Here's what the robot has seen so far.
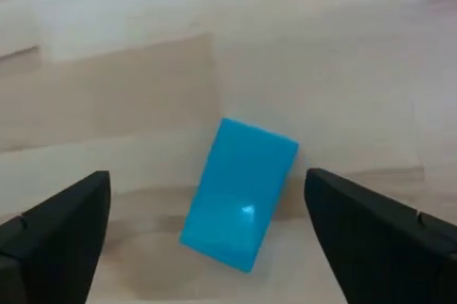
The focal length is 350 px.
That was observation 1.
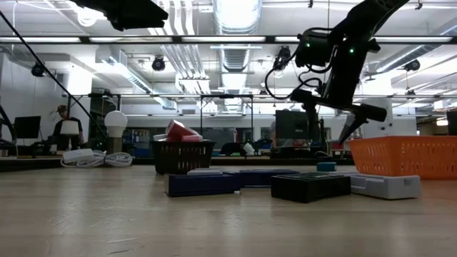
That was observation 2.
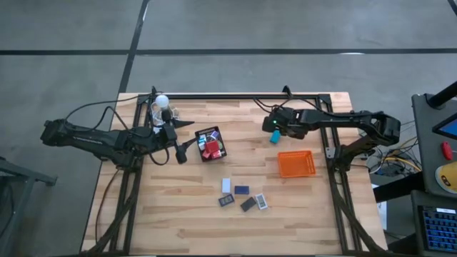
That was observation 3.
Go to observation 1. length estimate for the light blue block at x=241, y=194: 6.4 centimeters.
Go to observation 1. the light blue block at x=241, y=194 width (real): 3.7 centimeters.
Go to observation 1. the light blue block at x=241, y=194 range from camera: 16.1 centimeters.
